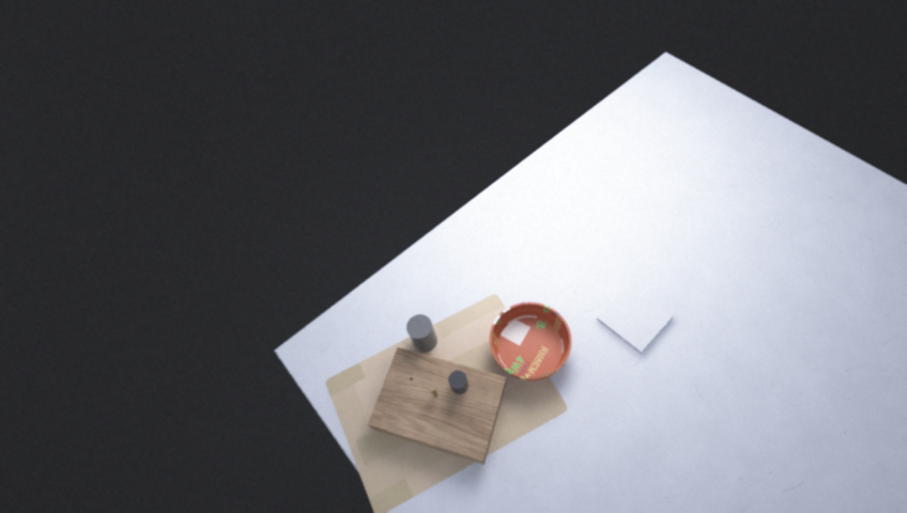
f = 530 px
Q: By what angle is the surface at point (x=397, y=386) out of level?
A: roughly 0 degrees
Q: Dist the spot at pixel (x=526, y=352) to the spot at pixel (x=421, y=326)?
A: roughly 18.3 cm
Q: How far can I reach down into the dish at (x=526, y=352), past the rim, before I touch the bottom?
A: roughly 3.7 cm
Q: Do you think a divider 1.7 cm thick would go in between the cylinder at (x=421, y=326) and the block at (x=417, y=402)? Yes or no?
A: no
